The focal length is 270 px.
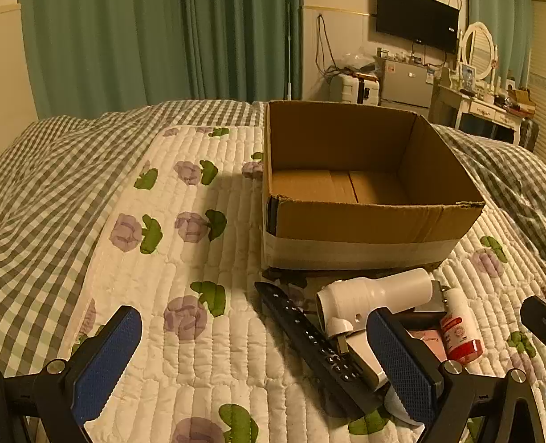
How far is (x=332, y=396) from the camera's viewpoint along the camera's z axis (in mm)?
170

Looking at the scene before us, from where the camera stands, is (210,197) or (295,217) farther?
(210,197)

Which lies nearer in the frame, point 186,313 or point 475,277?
point 186,313

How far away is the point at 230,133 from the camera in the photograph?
468mm

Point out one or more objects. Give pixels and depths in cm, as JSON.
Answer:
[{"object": "open cardboard box", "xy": [362, 229], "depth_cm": 22.2}, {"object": "bed quilt", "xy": [219, 372], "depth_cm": 18.6}]

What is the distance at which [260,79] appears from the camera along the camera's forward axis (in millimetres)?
1999

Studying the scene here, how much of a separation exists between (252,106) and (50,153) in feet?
1.455

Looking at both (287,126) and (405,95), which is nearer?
(287,126)

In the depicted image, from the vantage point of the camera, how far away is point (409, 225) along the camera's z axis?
21.8cm

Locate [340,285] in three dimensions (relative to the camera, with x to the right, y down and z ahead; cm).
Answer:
(5.2, 4.9, 20.3)

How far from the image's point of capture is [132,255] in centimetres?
23.4

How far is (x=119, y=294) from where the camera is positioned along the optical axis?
20.1 centimetres

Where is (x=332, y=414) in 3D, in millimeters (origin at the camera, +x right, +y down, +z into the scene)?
(46, 139, 159)

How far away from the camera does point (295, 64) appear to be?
1.907 metres

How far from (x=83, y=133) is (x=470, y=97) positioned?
216.5 cm

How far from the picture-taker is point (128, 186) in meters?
0.291

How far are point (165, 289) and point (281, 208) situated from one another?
13.3 cm

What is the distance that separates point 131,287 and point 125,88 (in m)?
1.311
